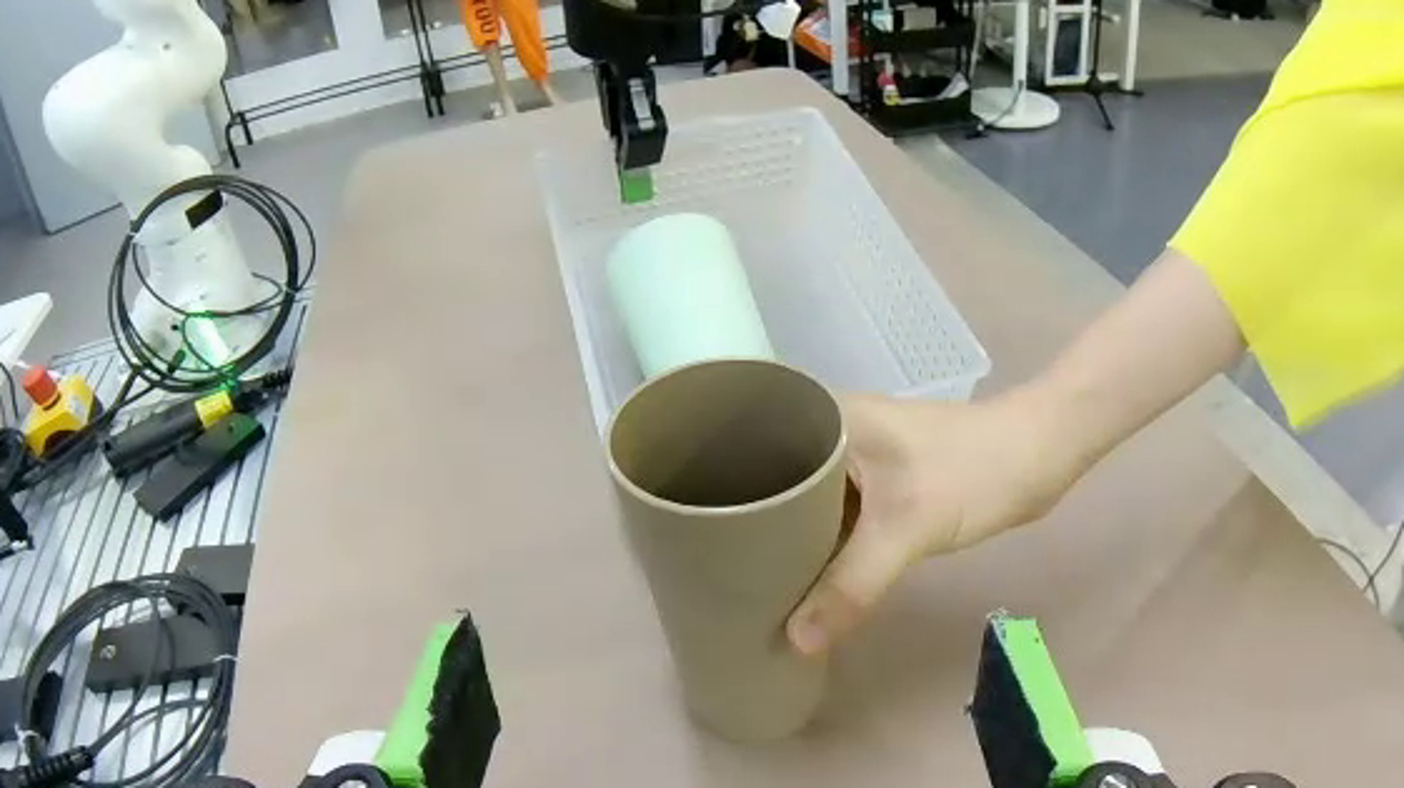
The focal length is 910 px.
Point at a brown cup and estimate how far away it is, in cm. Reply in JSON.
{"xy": [729, 451], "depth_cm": 35.9}
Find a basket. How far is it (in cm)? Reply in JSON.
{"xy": [857, 313], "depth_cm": 64.2}
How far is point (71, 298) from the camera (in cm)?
294.7
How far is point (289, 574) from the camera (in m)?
0.494
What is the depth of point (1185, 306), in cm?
33.1
